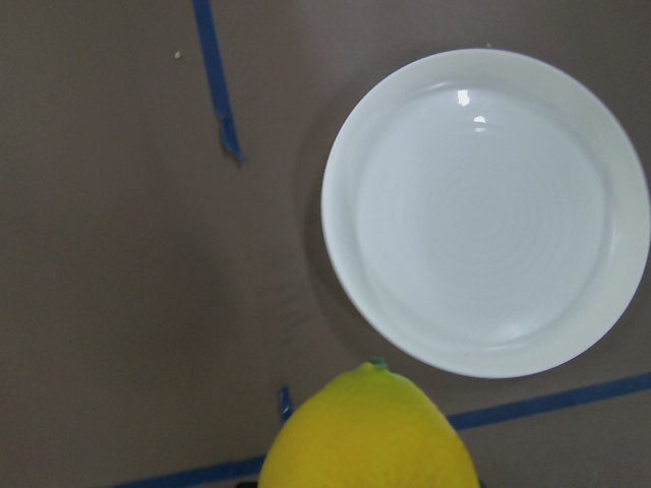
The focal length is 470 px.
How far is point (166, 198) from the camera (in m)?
0.270
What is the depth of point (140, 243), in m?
0.267
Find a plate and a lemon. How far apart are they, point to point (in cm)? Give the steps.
Plate: pixel (484, 193), depth ≈ 28.2 cm
Lemon: pixel (333, 442), depth ≈ 12.7 cm
Gap across the image ≈ 12.6 cm
Depth gap = 28.2 − 12.7 = 15.5 cm
Distance = √(gap across the image² + depth gap²) = √(12.6² + 15.5²) = 20.0 cm
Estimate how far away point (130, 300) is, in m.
0.265
